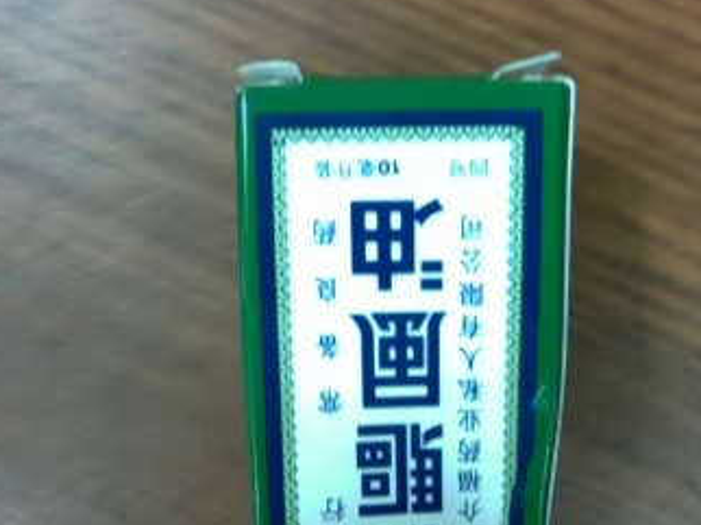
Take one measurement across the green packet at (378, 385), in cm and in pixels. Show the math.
Real span ~ 3.1 cm
Edges: (247, 385), (562, 385)
Span in the image = 562 - 247 = 315 px
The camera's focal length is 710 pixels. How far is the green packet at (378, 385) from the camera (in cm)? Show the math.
Depth = focal length * real span / span in the image = 710 * 3.1 / 315 = 7.0 cm
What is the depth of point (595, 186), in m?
0.095
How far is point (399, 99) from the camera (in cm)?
6.3
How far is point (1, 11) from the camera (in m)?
0.096
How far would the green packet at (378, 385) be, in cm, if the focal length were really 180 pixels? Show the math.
Depth = focal length * real span / span in the image = 180 * 3.1 / 315 = 1.8 cm
